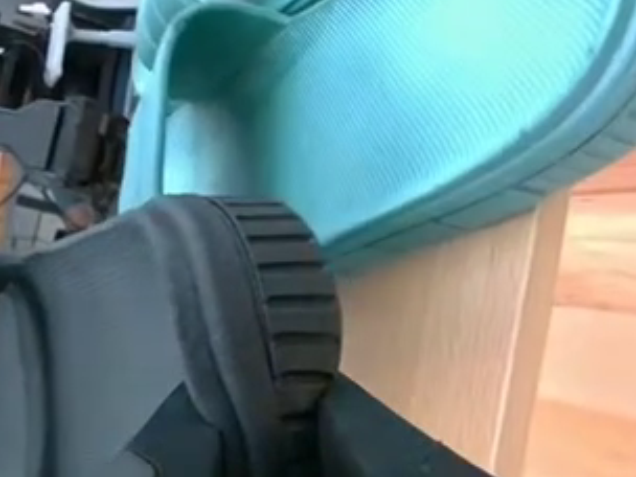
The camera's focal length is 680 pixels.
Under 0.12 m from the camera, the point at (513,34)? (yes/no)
no
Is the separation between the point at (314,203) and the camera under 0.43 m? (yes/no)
yes
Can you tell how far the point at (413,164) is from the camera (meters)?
0.186 m
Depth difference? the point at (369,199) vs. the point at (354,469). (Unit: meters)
0.121 m
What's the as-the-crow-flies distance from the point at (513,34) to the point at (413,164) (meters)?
0.039 m
